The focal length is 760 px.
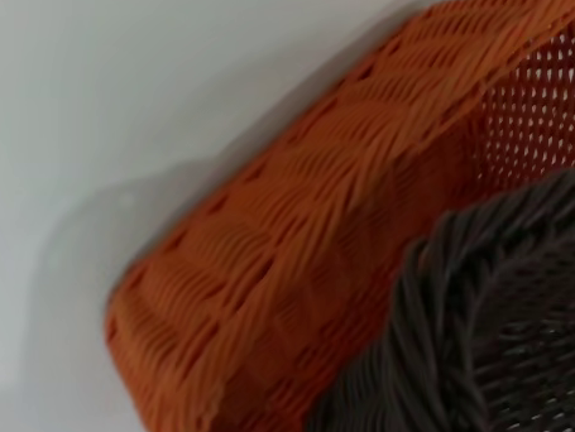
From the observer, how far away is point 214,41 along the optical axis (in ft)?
1.07

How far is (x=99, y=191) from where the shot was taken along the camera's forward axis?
0.32 metres

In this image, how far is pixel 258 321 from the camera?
10.19 inches

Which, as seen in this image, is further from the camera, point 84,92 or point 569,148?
point 569,148

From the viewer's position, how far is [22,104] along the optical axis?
0.28m

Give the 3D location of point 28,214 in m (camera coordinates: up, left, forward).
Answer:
(0.001, 0.102, 0.300)

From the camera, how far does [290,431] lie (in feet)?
1.38

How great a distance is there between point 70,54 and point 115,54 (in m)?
0.02

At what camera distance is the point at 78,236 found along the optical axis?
32.1cm

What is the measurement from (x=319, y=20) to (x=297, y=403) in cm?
20.6

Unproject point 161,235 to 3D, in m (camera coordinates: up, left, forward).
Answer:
(-0.009, 0.058, 0.347)

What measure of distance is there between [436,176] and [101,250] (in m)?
0.20

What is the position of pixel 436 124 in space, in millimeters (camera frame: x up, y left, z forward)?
(34, -55, 285)

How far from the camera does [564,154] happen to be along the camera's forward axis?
0.42 metres

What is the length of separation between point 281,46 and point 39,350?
6.81 inches

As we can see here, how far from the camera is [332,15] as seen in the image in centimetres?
36.7

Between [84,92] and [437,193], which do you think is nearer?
[84,92]

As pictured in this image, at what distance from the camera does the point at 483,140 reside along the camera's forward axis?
1.443 feet

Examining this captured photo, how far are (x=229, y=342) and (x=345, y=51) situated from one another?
182 millimetres

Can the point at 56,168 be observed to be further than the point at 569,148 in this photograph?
No

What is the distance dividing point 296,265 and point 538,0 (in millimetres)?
145
